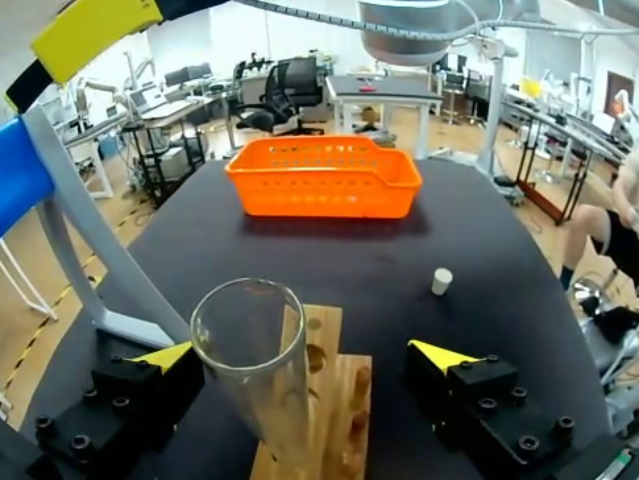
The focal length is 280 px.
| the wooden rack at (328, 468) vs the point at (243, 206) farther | The point at (243, 206) |
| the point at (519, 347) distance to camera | 0.236 m |
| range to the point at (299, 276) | 0.341 m |
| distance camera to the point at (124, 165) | 3.090 m |
